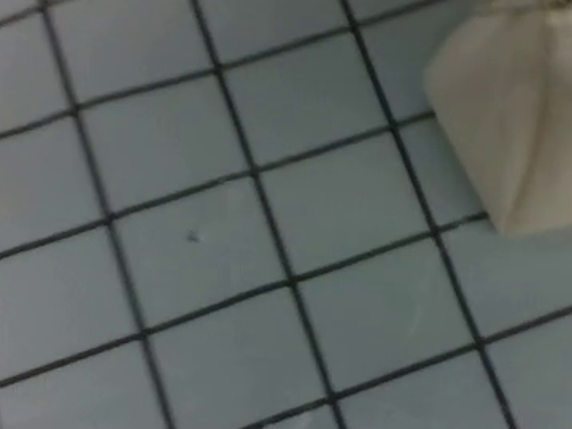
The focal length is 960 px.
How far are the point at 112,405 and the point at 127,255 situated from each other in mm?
49

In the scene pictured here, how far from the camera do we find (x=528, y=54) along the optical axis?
0.785 feet

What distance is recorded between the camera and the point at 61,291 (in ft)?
1.017

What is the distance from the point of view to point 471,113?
0.929ft

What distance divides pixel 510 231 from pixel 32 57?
0.172 m

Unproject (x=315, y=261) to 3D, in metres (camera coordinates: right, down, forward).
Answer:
(0.009, 0.015, 0.311)

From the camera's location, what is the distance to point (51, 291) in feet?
1.017

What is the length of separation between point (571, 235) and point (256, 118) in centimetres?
11.3

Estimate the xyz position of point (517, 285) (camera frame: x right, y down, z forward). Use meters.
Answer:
(0.075, 0.023, 0.306)

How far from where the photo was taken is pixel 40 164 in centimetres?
32.6

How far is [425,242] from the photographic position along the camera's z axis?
0.313 m

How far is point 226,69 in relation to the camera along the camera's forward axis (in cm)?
33.8

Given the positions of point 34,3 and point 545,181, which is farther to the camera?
point 34,3

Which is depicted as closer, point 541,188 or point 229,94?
point 541,188

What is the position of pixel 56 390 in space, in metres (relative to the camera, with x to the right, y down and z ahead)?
(-0.070, 0.054, 0.299)

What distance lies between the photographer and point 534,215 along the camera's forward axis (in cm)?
29.3

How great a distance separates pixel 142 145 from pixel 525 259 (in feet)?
0.435

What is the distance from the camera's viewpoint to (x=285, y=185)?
1.054 feet

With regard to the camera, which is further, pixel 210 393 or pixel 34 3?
pixel 34 3

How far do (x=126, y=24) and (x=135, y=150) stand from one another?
0.156ft
